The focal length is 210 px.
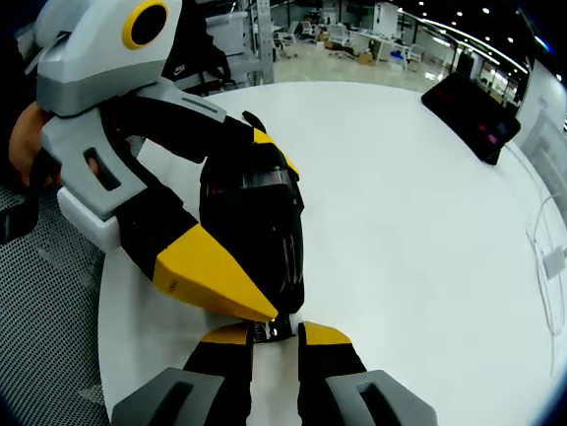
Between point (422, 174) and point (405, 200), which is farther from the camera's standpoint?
point (422, 174)

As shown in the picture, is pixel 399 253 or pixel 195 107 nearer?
pixel 195 107

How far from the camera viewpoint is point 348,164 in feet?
0.694

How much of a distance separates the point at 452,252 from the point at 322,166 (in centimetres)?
16.2

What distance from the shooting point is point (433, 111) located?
325 mm

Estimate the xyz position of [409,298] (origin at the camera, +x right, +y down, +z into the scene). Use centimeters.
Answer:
(9.9, 6.5, 13.2)

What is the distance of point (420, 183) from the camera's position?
0.200 m

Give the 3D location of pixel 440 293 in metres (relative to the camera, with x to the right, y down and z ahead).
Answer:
(0.135, 0.067, 0.131)

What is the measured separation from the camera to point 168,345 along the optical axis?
114 millimetres

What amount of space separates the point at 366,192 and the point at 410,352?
0.148m

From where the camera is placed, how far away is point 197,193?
0.694 ft

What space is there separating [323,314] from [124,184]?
138 mm

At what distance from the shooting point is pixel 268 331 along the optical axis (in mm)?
113

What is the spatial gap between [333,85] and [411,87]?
2939mm

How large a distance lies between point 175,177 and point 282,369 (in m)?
0.228

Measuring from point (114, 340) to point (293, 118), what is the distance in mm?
330

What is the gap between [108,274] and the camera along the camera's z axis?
14.3cm

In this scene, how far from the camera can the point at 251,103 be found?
0.326 metres

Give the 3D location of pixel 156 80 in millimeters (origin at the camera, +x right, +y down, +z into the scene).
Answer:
(-91, -98, 108)

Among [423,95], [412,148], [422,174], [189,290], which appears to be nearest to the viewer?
[189,290]

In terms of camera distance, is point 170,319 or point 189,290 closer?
point 189,290

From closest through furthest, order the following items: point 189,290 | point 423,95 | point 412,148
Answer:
point 189,290, point 412,148, point 423,95

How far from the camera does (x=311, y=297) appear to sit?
0.138 m
